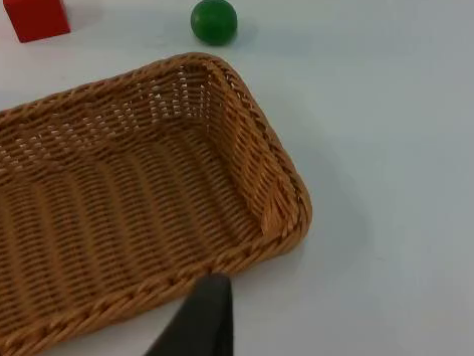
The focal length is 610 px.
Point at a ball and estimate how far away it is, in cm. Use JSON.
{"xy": [212, 21], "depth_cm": 57.2}
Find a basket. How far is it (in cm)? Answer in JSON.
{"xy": [270, 153], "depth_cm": 42.0}
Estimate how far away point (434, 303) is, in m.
0.415
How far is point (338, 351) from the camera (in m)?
0.395
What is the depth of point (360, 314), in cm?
41.1
